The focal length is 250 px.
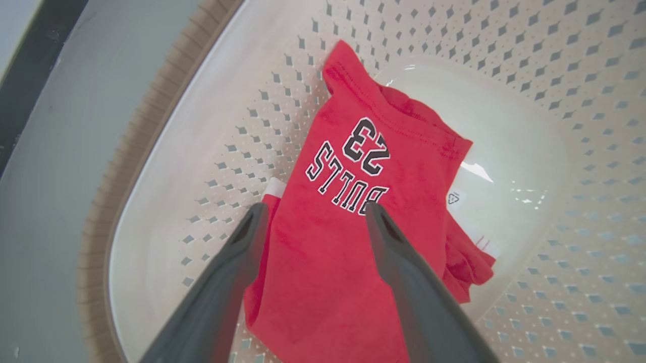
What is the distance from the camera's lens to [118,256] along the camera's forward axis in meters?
0.11

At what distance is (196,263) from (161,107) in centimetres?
10.4

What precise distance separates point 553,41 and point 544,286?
15.8cm

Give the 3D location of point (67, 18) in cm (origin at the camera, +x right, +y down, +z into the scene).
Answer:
(-39.3, -24.4, 35.7)

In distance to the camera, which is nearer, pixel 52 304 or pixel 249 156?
pixel 249 156

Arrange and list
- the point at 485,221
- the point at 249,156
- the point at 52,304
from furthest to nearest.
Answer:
the point at 52,304 → the point at 485,221 → the point at 249,156

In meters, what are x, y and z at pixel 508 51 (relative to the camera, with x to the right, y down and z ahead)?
(0.123, -0.082, 0.159)

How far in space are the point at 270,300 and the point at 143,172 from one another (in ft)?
0.36

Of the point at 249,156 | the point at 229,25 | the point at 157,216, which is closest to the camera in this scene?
the point at 229,25

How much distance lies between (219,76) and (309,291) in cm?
13.8

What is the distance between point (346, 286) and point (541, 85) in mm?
190

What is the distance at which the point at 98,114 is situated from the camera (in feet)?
1.22

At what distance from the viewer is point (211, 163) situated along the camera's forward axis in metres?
0.14

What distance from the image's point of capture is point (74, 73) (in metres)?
0.39

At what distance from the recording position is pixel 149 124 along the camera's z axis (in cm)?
10.0

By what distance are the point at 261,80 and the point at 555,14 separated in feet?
0.53

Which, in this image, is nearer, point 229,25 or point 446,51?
point 229,25

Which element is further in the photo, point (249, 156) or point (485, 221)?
point (485, 221)

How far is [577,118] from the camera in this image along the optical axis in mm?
162

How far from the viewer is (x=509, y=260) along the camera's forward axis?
0.665ft

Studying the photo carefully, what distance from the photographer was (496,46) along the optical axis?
0.527 feet

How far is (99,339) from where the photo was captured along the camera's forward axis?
0.10 m

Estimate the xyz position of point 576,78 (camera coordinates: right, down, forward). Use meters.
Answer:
(0.155, -0.059, 0.143)
